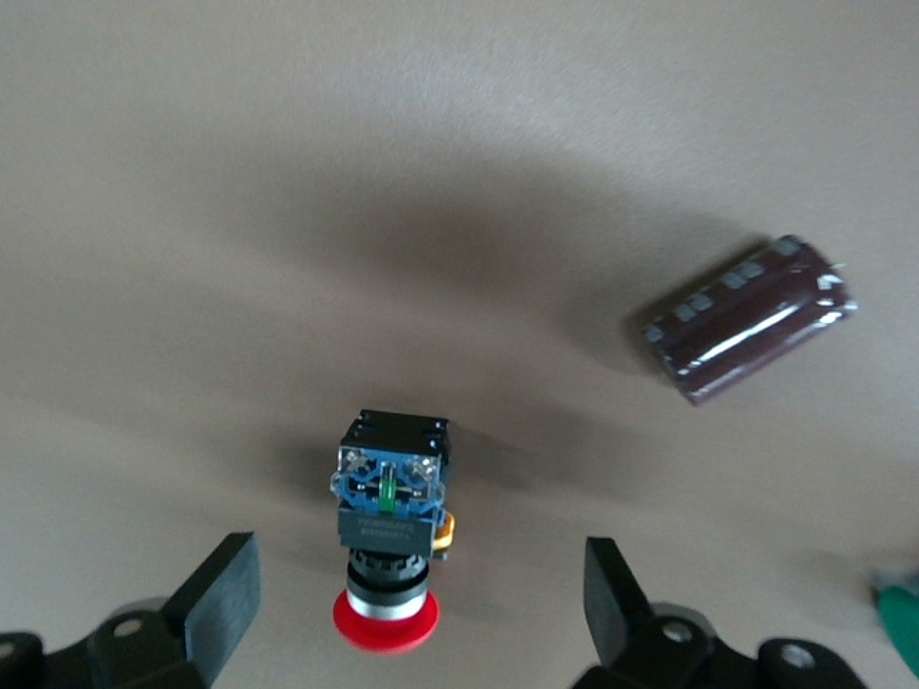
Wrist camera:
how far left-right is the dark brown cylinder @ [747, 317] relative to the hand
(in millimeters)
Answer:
Right by 92 mm.
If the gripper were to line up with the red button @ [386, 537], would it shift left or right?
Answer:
Left.
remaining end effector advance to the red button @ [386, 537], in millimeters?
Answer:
19 mm.
